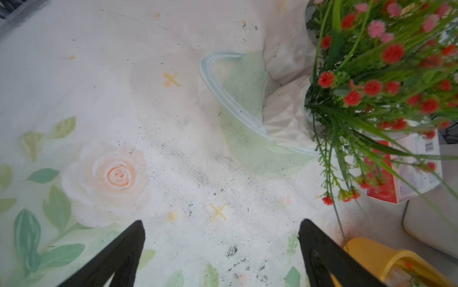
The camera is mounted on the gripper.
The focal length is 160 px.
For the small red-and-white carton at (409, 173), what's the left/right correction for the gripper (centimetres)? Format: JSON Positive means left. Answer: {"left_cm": -31.8}
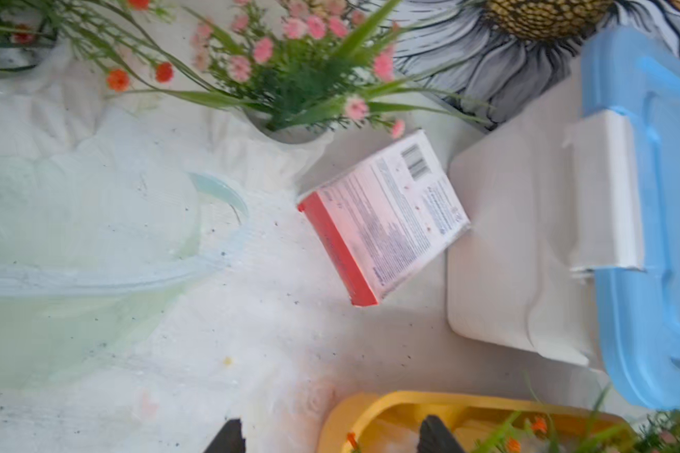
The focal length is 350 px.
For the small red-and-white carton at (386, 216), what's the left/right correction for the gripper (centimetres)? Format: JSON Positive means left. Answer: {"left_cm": -4.3}
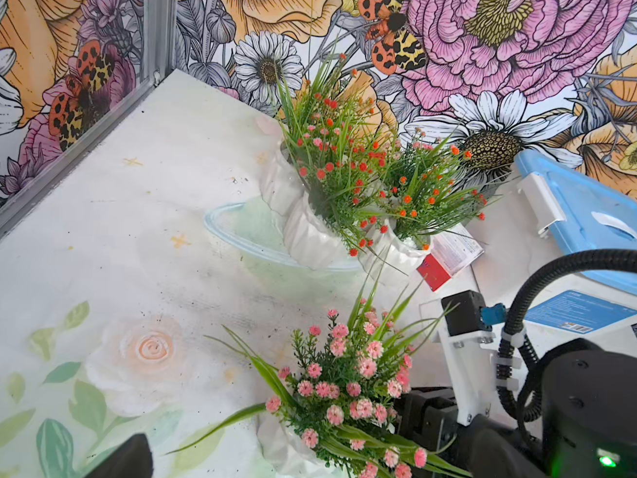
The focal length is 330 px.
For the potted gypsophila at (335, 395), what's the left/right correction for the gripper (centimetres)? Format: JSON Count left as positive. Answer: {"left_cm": -1.3}
